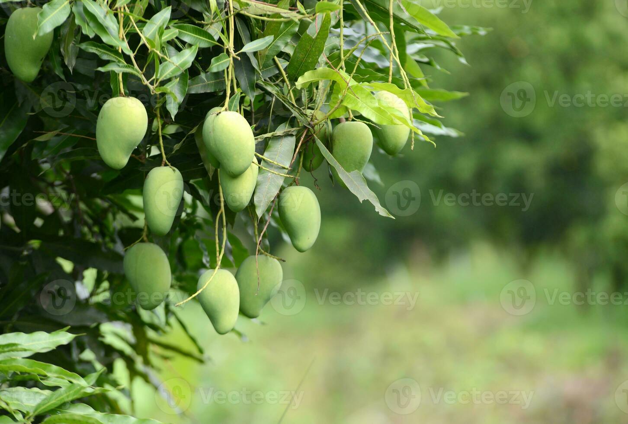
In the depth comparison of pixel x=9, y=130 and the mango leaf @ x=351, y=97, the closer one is the mango leaf @ x=351, y=97.
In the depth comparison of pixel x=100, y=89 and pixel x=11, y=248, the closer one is pixel x=100, y=89.
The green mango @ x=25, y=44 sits 4 feet from the camera.
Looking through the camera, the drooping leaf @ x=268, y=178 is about 4 feet away.
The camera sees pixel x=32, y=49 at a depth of 4 feet.
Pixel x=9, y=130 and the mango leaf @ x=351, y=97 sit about 2 feet from each other.
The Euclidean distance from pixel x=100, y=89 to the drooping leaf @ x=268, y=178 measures 1 foot.
